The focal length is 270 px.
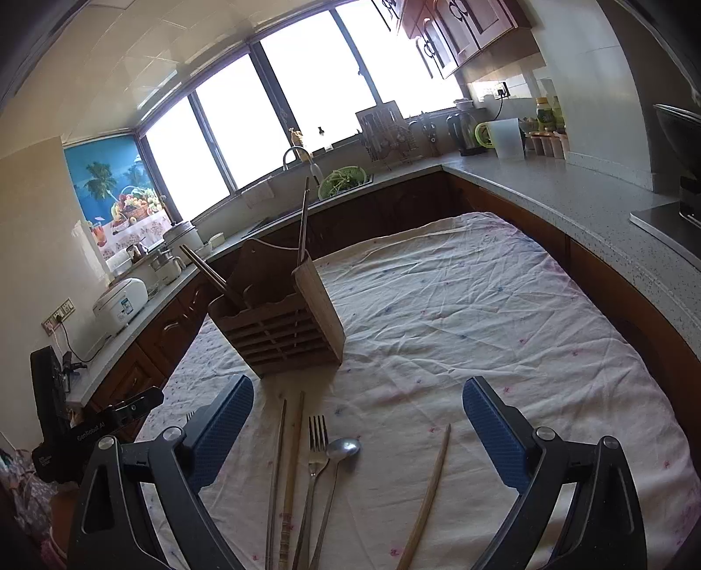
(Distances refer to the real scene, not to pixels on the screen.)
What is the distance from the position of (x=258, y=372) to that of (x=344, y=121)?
185.4cm

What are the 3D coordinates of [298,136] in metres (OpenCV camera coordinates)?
(-0.394, -1.126, 1.571)

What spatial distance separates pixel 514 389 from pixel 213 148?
241.9 centimetres

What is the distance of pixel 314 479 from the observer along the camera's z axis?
220mm

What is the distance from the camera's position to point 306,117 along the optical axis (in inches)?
63.65

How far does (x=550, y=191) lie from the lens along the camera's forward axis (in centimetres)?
43.5

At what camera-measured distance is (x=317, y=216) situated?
1299mm

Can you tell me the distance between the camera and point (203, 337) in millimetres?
617

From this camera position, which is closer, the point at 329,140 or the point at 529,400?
the point at 529,400

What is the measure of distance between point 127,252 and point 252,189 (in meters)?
1.047

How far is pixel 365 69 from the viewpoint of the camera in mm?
1395

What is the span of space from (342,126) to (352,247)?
1516mm

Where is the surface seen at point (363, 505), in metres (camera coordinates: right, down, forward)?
(0.007, 0.176, 0.184)

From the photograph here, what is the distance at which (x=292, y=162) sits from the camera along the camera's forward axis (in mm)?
1665

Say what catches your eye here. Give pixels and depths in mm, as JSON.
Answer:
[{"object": "fork", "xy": [317, 456], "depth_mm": 243}, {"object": "spoon", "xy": [344, 450], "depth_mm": 240}, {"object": "single wooden chopstick", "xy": [432, 490], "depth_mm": 176}]

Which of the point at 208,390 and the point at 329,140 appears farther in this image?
the point at 329,140

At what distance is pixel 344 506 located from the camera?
0.618 ft

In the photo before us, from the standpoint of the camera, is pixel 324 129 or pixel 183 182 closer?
pixel 324 129
